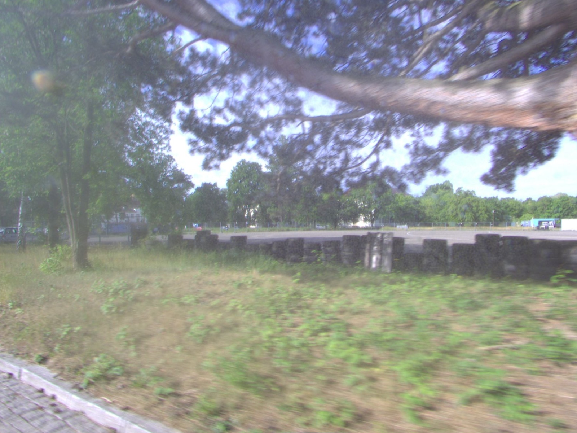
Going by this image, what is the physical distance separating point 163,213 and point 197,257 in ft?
10.5

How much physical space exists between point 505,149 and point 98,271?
10707 millimetres

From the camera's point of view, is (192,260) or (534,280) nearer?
(534,280)

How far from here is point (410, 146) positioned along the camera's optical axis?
1060 cm

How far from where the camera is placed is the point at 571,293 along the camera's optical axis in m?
5.98

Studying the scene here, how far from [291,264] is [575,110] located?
911 centimetres

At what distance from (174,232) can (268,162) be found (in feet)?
20.4

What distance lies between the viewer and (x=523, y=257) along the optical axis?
843 centimetres

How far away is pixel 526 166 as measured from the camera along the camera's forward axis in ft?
28.1

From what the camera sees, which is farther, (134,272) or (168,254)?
(168,254)

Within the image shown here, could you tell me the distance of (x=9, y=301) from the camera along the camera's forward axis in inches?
251

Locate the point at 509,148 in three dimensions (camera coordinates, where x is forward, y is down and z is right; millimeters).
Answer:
(9055, -1732, 5837)

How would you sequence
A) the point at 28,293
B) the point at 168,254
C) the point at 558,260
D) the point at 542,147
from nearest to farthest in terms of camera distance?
the point at 28,293 < the point at 558,260 < the point at 542,147 < the point at 168,254

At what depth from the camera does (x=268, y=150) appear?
1006cm

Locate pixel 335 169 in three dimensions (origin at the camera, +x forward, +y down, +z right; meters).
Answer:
(9.75, -1.24, 1.32)

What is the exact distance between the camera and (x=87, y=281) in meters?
7.75

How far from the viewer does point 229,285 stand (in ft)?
24.0

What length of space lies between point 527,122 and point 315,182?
5.62 meters

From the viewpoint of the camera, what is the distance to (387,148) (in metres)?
10.6

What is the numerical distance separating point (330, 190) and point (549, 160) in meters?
6.42

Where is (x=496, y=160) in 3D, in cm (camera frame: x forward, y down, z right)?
(1050, -167, 637)

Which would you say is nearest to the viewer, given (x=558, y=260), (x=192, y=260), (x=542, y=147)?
(x=558, y=260)

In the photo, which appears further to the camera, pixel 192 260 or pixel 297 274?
pixel 192 260
